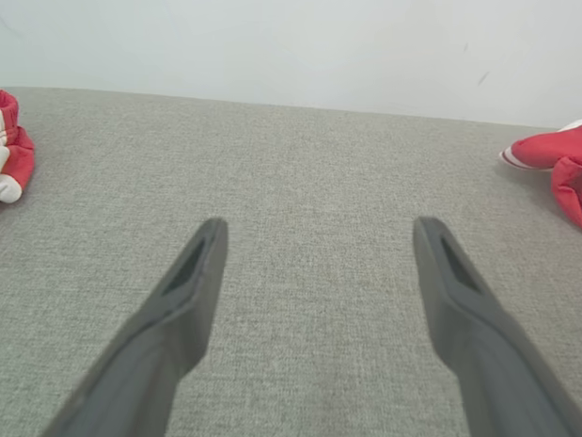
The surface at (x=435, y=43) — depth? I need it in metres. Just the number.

0.551

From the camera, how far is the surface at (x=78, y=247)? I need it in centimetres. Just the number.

23.9

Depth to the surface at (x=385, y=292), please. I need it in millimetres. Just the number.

223

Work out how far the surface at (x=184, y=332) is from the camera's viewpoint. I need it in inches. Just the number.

3.3

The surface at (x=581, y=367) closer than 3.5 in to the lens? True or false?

False.

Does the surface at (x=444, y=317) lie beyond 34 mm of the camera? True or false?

True.

